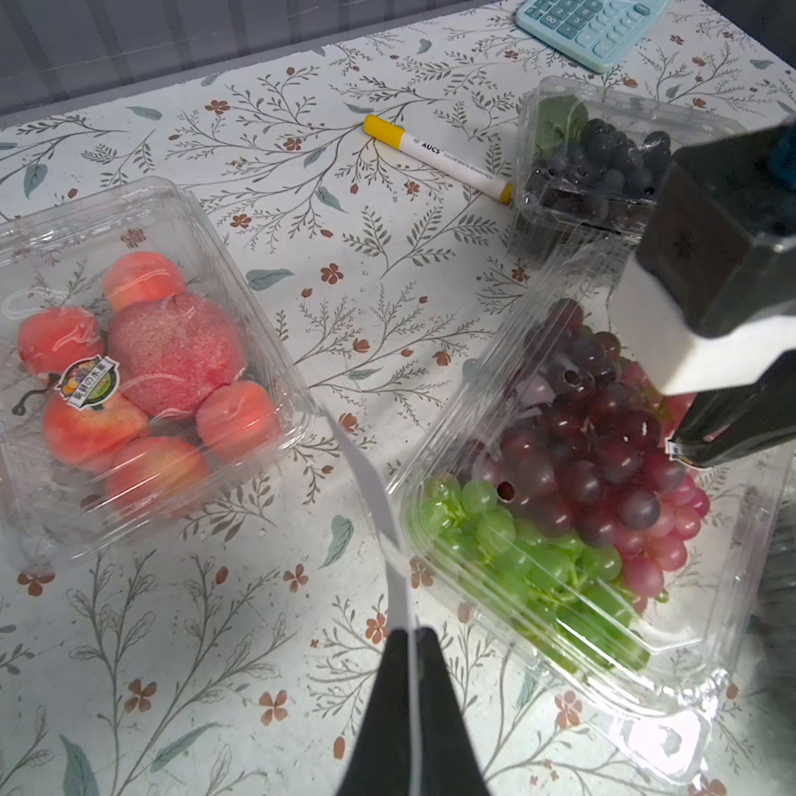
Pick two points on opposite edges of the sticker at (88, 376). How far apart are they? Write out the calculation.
Actual size ≈ 2.1 cm
Opposite edges: (84, 359), (96, 406)
Size in the image = √((96 − 84)² + (406 − 359)²) = 49 px
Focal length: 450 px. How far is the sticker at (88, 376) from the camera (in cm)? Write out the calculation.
Distance from the camera = focal length × actual size ÷ size in the image = 450 × 2.1 ÷ 49 = 19.3 cm
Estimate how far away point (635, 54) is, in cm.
49.5
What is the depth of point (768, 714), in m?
0.237
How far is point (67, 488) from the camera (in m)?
0.209
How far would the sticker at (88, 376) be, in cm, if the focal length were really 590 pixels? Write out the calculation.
Distance from the camera = focal length × actual size ÷ size in the image = 590 × 2.1 ÷ 49 = 25.3 cm
